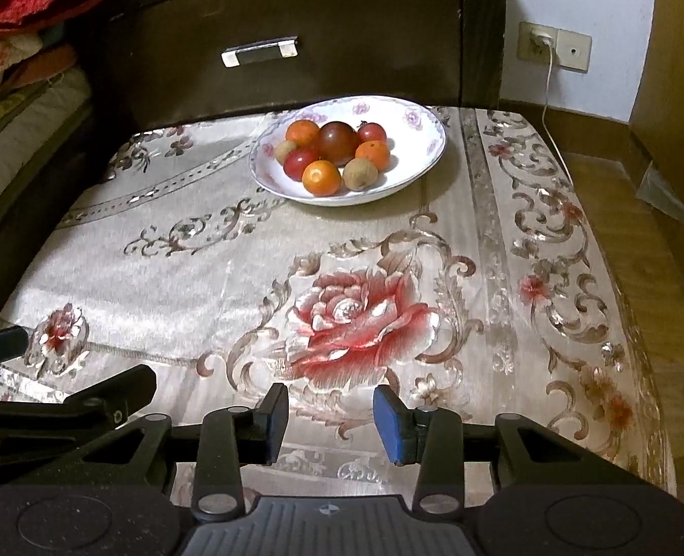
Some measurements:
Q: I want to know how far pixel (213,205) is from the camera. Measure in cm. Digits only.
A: 35.0
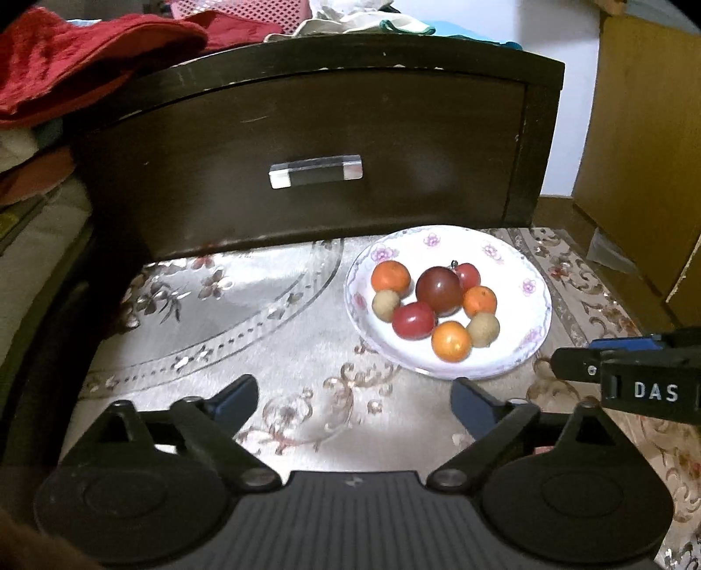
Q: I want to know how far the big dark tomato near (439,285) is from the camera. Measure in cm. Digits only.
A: 26.1
